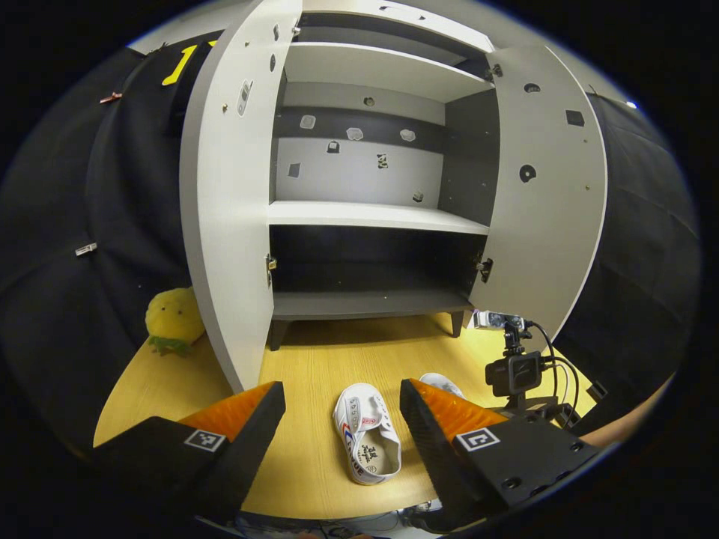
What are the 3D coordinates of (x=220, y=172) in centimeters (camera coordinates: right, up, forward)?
(-10.8, 8.8, 15.1)

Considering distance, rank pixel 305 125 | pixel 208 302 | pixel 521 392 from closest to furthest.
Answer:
pixel 208 302, pixel 521 392, pixel 305 125

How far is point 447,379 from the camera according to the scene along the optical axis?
0.408 metres

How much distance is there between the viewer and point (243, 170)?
20.9 centimetres

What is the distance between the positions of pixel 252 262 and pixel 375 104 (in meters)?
0.607

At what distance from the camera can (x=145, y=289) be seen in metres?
0.620

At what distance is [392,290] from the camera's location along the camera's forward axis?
21.90 inches

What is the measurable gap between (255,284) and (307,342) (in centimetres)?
28.2

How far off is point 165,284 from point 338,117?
84.2 centimetres

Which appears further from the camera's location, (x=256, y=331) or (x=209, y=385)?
(x=209, y=385)

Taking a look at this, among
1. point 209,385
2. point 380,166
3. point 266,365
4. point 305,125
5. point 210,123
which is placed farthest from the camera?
point 380,166

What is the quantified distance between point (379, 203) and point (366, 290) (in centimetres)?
28.8

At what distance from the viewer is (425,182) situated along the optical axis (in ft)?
2.161

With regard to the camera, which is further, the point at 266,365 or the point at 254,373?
the point at 266,365

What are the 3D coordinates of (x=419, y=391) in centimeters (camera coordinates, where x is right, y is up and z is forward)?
(3.7, -8.2, 12.2)

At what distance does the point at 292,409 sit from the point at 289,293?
271mm

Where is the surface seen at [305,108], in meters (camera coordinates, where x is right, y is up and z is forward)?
(-0.132, 0.489, 0.491)

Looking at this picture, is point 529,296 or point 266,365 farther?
point 266,365

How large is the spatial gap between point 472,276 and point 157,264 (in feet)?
3.175

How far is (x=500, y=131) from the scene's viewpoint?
0.359 meters

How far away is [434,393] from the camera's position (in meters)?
0.119

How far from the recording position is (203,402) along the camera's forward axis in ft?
0.995

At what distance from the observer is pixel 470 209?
1.723 ft
